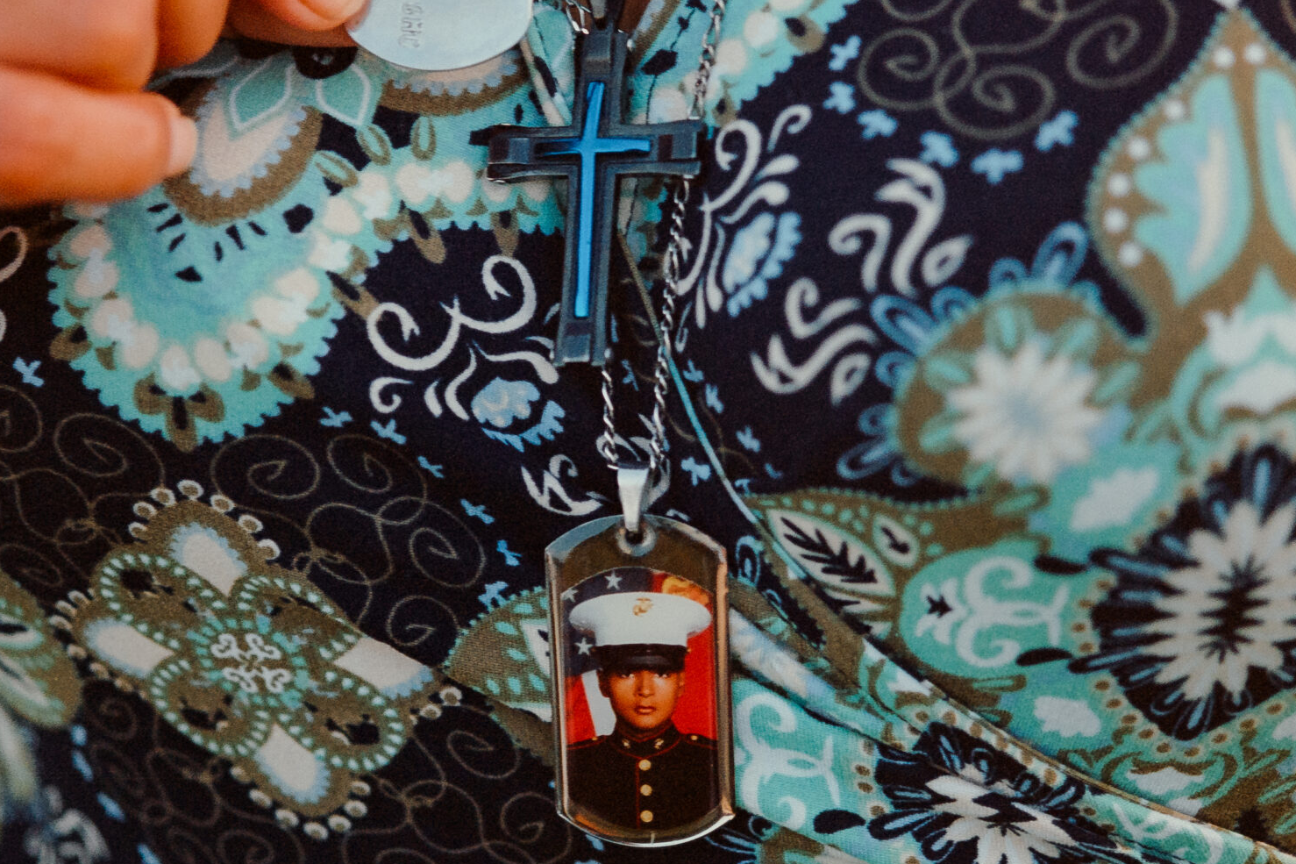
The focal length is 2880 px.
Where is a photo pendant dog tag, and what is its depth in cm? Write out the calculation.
Pixel: (639, 683)
Opposite edges: (622, 517), (651, 847)
Apparent size = √((651 − 622)² + (847 − 517)²) = 331 px
True size ≈ 4.9 cm
Depth = focal length × true size / apparent size = 2880 × 4.9 / 331 = 42.6 cm
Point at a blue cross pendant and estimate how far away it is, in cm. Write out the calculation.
Pixel: (594, 187)
Opposite edges: (572, 362), (612, 30)
Apparent size = √((612 − 572)² + (362 − 30)²) = 334 px
True size ≈ 4.8 cm
Depth = focal length × true size / apparent size = 2880 × 4.8 / 334 = 41.4 cm
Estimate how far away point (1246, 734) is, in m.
0.42
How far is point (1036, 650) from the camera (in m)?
0.41
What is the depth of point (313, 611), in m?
0.44
